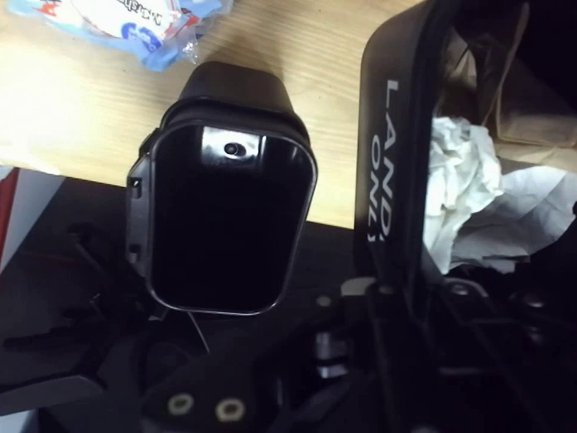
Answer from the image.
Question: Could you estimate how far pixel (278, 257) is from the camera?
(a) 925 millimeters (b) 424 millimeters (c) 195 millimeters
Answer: (b)

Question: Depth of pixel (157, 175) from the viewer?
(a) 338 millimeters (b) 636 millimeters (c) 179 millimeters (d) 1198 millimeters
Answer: (a)

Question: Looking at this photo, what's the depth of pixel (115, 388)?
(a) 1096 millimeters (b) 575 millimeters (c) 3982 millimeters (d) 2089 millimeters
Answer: (a)

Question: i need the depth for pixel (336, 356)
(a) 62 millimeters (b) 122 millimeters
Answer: (b)

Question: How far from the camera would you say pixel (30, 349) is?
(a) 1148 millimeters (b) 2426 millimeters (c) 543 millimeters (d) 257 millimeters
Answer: (a)

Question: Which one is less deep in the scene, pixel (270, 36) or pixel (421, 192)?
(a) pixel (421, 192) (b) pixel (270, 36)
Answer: (a)

